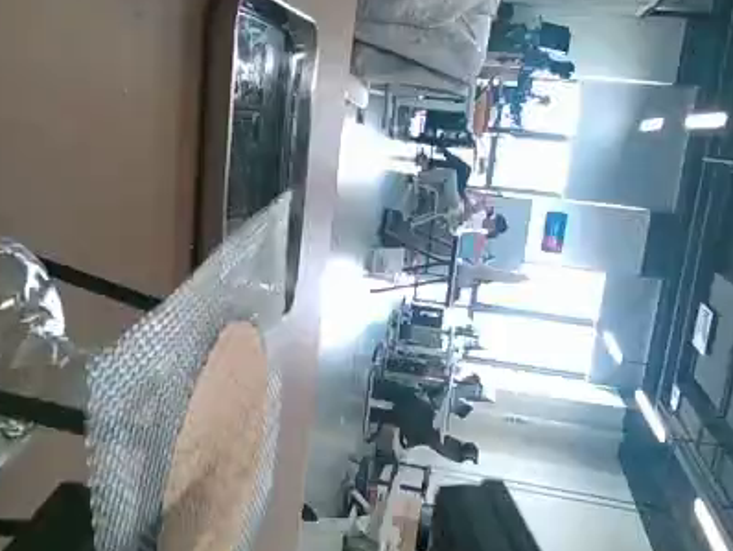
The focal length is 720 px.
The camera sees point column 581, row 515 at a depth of 19.7 feet.
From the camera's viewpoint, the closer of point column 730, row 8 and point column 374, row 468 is point column 730, row 8.
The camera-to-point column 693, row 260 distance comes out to 19.8 feet.
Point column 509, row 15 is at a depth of 20.1 feet.
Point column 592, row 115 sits 19.7 feet from the camera.
